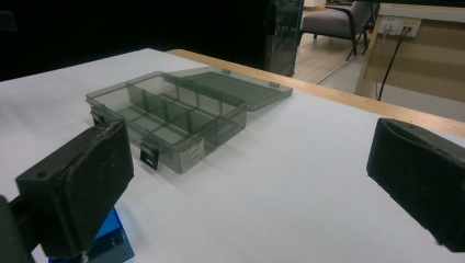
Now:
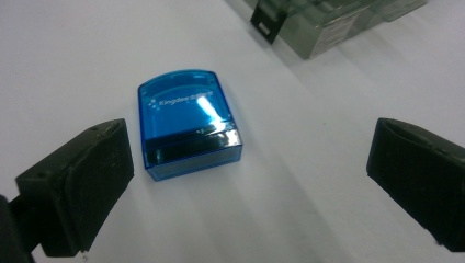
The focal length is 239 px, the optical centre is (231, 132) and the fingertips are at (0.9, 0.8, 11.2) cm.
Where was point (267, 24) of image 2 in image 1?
[150, 159]
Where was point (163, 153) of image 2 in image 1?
out of view
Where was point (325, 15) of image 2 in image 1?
[177, 146]
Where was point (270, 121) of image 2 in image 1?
[156, 220]
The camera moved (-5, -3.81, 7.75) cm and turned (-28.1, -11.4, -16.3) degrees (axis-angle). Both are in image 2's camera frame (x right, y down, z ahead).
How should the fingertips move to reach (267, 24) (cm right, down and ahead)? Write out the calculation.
In image 1: (150, 159)
Lens distortion: small
With the camera's turn undone = (150, 159) rotated by (28.1, 11.4, 16.3) degrees = (209, 21)
Parallax in x = 209 - 267 = -58 px
Pixels from centre = 209 - 231 = -22 px
Depth = (focal length * move right - pixels from centre * move ahead) / parallax = (239 * (-5) - (-22) * 7.75) / (-58) = (-1195 - (-170.5)) / (-58) = -1024.5 / (-58) = 17.7 cm
Right of the camera = (x - centre x) * depth / focal length = (267 - 231) * 17.7 / 239 = 2.7 cm
Down from the camera = (y - centre y) * depth / focal length = (24 - 132) * 17.7 / 239 = -8.0 cm
From the fingertips = (right, down, depth) - fingertips = (2.7, -8.0, 17.7) - (0.9, 0.8, 11.2) = (1.8, -8.8, 6.5) cm
Is that point where the fingertips would close? no
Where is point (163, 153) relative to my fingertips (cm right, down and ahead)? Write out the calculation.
In image 1: out of view, so can't triangulate
Depth by eye ~ 11.9 cm
Right of the camera = (x - centre x) * depth / focal length = (163 - 231) * 11.9 / 239 = -3.4 cm
Down from the camera = (y - centre y) * depth / focal length = (153 - 132) * 11.9 / 239 = 1.0 cm
From the fingertips = (right, down, depth) - fingertips = (-3.4, 1.0, 11.9) - (0.9, 0.8, 11.2) = (-4.3, 0.2, 0.7) cm
Is that point where the fingertips would close? maybe
